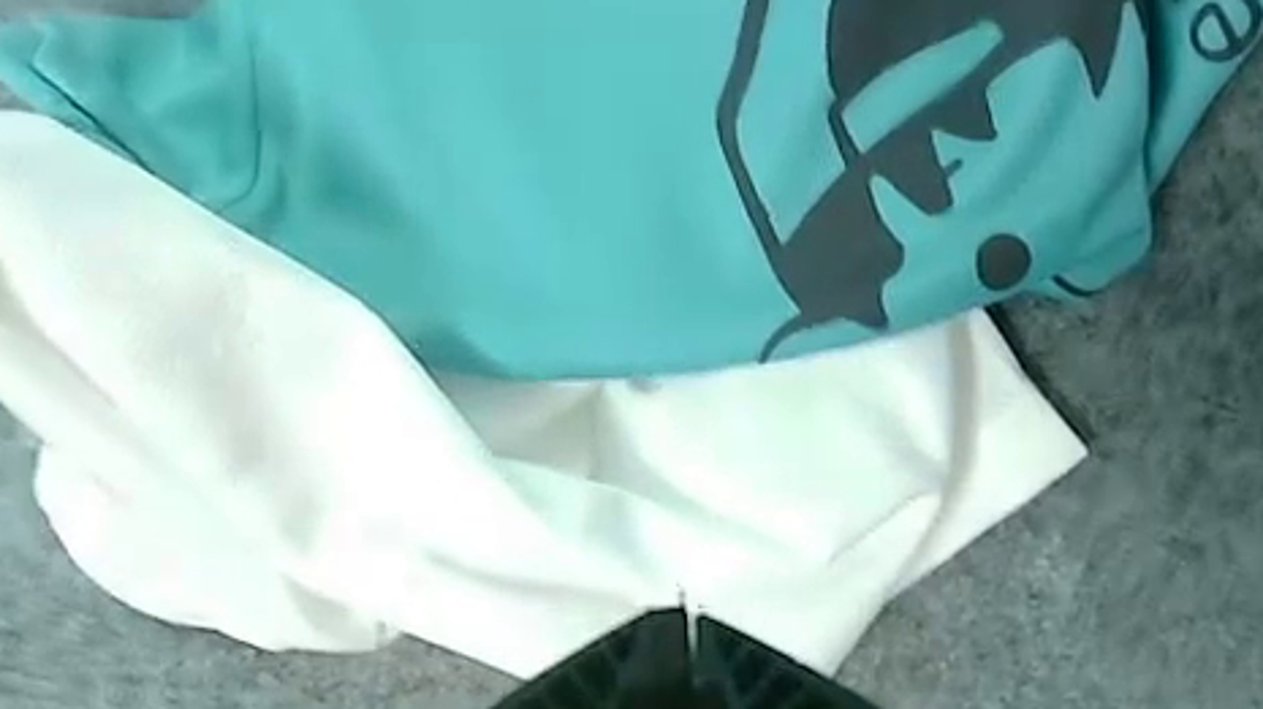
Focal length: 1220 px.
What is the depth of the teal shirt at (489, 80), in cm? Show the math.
Actual span ≈ 21.4 cm
Opposite edges: (4, 80), (1226, 80)
Span in the image = 1226 - 4 = 1222 px
Depth = focal length · actual span / span in the image = 1220 · 21.4 / 1222 = 21.4 cm
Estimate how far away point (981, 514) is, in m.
0.235
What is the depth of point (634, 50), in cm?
21.4
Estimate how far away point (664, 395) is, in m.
0.221
